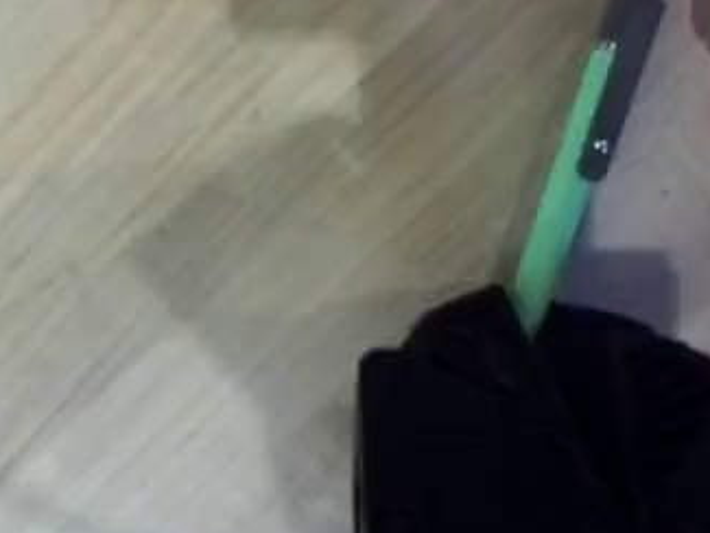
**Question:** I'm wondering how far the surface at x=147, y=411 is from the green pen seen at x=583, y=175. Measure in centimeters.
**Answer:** roughly 13.1 cm

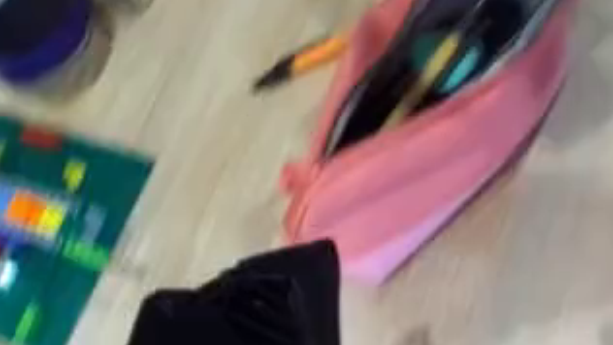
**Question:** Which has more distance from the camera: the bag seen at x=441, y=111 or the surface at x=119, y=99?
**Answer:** the surface at x=119, y=99

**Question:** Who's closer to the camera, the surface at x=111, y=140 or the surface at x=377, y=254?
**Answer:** the surface at x=377, y=254

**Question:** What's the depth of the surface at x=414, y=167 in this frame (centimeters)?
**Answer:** roughly 37.5 cm

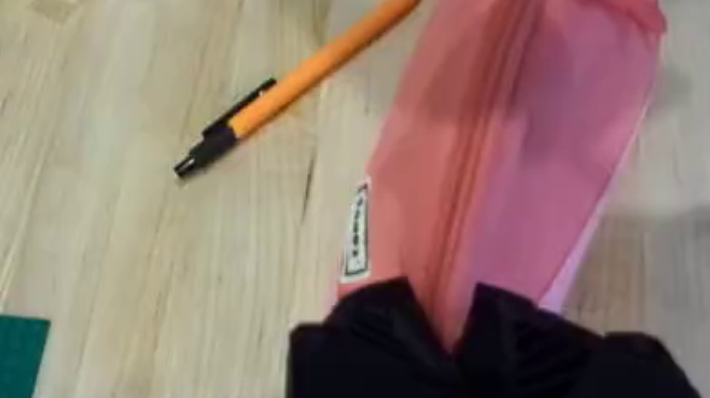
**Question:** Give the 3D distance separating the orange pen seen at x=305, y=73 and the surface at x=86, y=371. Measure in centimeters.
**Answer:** roughly 16.7 cm

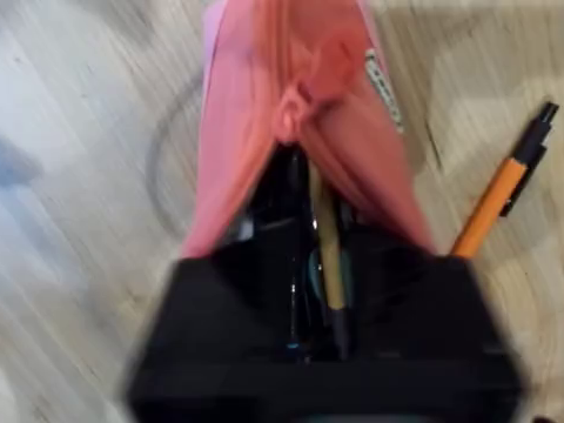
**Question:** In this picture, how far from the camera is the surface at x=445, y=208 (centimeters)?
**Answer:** roughly 23.8 cm

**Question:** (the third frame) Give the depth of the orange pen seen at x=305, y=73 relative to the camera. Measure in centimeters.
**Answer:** roughly 31.1 cm

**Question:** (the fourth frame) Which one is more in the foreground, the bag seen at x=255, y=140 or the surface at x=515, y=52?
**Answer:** the bag seen at x=255, y=140

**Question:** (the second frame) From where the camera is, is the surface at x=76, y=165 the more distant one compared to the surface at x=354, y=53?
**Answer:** yes

